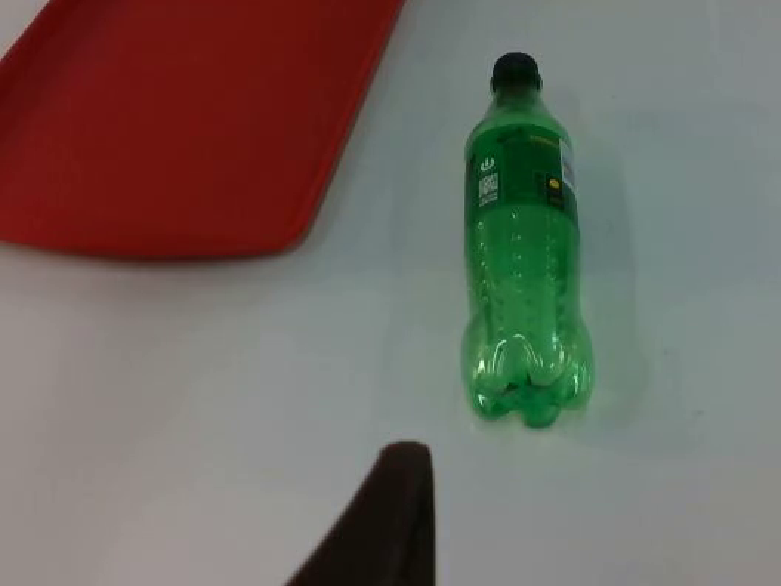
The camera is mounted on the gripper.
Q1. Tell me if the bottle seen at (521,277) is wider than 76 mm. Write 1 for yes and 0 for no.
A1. 0

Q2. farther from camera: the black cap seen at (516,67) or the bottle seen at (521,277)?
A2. Measured from the camera, the farther of the black cap seen at (516,67) and the bottle seen at (521,277) is the black cap.

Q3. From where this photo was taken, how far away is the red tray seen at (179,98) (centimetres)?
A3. From the lens, the red tray seen at (179,98) is about 61.0 cm away.

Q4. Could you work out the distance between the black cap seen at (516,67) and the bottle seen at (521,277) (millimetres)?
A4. Between the black cap seen at (516,67) and the bottle seen at (521,277), the distance is 172 mm.

